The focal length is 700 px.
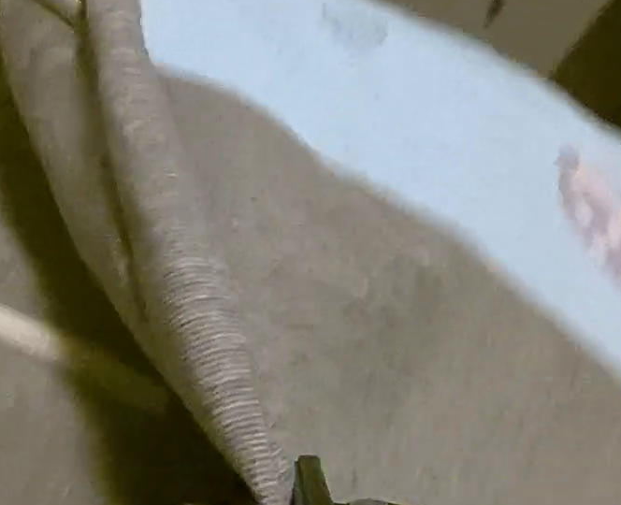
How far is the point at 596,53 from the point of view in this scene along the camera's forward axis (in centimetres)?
148.3

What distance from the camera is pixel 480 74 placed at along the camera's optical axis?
57.0 centimetres

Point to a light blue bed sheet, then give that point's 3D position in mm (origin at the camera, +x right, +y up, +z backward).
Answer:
[456,92], at (113, 124, -526)

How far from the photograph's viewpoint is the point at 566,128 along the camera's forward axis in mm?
585

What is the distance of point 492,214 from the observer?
0.433 m

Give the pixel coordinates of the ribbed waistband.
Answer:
[176,213]

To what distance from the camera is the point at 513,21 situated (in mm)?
1404

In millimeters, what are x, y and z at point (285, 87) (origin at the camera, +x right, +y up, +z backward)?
(-14, 99, -414)

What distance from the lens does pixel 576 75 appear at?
5.001 ft

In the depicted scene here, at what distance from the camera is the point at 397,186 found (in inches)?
15.72

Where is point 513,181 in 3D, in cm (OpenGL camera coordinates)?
(14.2, 5.0, -47.7)

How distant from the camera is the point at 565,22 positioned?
1.386 meters
